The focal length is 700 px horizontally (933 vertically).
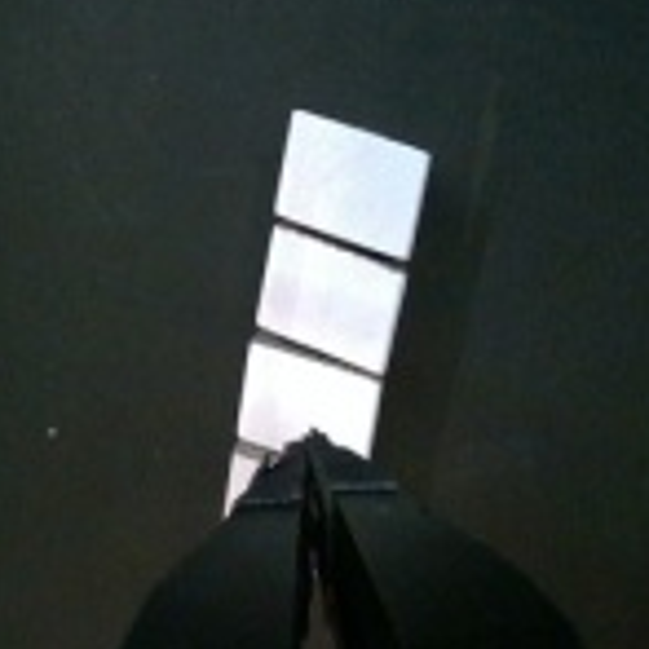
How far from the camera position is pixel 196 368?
0.732ft

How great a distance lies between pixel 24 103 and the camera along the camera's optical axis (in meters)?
0.224

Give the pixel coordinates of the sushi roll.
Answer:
[337, 275]

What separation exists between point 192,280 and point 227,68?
0.050 meters

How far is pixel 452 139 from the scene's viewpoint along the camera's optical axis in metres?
0.210

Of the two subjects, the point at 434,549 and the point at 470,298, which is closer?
the point at 434,549

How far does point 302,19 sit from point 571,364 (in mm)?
111

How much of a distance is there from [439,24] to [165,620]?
0.166 meters

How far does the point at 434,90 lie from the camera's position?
0.687ft

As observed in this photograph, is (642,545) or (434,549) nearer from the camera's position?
(434,549)

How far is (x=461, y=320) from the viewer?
21.3 centimetres

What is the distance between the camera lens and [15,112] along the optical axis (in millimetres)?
225

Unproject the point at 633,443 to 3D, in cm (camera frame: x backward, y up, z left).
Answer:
(-21.0, -2.7, -9.1)

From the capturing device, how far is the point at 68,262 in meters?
0.226

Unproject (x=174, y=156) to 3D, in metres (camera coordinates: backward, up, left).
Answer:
(-0.219, 0.039, 0.048)

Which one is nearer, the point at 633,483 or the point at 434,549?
the point at 434,549

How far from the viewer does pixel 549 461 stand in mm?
213

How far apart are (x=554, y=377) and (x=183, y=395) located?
115mm
